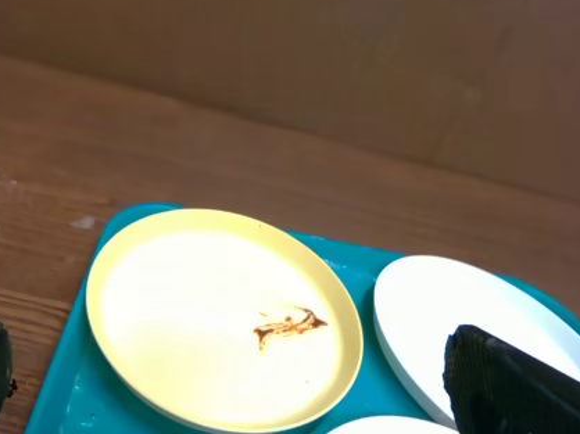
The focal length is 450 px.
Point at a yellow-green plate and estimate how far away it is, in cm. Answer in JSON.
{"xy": [225, 320], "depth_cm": 30.6}
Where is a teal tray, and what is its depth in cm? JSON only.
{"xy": [86, 404], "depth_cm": 24.1}
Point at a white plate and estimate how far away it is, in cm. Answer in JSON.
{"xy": [436, 296], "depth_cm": 37.9}
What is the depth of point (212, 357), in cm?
28.0
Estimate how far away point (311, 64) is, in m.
0.578
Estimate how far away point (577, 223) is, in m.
0.603
